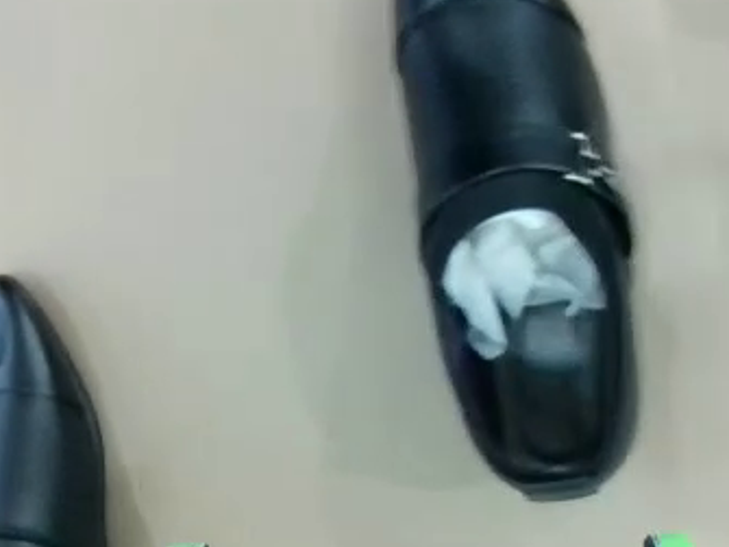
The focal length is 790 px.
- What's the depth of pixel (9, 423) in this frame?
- The depth at pixel (9, 423) is 38.2 centimeters.
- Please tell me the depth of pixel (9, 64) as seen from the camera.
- In this image, the depth of pixel (9, 64) is roughly 43.4 centimeters.
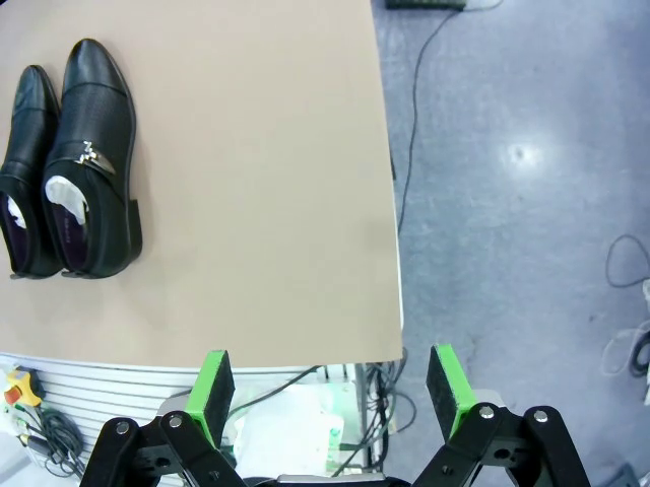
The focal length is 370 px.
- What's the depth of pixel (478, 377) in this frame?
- The depth at pixel (478, 377) is 137.3 centimeters.
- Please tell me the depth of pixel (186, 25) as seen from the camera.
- In this image, the depth of pixel (186, 25) is roughly 32.5 centimeters.
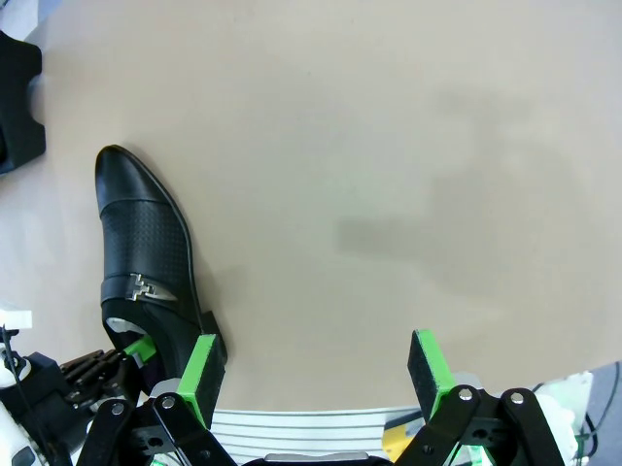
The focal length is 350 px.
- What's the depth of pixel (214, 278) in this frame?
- The depth at pixel (214, 278) is 35.5 centimeters.
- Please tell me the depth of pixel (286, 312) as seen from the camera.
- In this image, the depth of pixel (286, 312) is roughly 34.3 centimeters.
